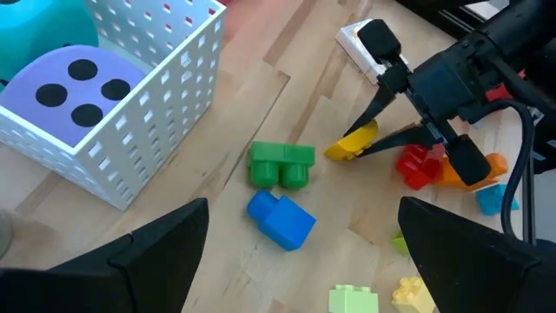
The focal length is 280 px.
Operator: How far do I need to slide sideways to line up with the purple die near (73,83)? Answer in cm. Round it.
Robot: 15cm to the left, more or less.
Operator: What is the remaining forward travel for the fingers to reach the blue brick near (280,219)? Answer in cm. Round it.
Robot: Looks like 12cm.
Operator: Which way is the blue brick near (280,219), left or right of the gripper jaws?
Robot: Should be left.
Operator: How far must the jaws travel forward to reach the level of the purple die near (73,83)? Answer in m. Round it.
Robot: 0.09m forward.
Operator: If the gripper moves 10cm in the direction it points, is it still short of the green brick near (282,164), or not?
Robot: yes
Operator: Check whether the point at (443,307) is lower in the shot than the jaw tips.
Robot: Yes.
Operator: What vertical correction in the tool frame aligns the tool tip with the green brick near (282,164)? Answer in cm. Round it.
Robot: Move 4cm down.
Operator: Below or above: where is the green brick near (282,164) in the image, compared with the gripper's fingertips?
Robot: The green brick near (282,164) appears above the gripper's fingertips in the image.
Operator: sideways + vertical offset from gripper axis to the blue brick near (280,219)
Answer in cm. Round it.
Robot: The gripper should go 1cm to the left and 8cm down.
